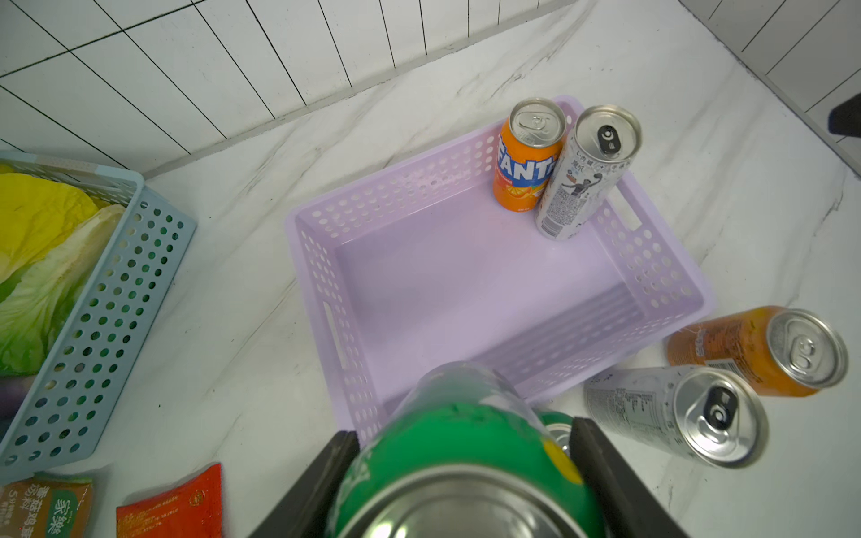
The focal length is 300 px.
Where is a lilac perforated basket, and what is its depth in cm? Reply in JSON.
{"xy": [443, 288], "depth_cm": 35.3}
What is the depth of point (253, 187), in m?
0.41
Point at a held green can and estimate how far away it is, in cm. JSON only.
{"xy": [458, 470], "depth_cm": 5.9}
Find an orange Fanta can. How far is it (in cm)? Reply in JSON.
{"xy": [526, 162], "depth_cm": 28.8}
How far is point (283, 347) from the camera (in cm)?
34.4
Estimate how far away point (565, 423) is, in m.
0.21
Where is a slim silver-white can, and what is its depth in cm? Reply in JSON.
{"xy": [582, 177], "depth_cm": 25.4}
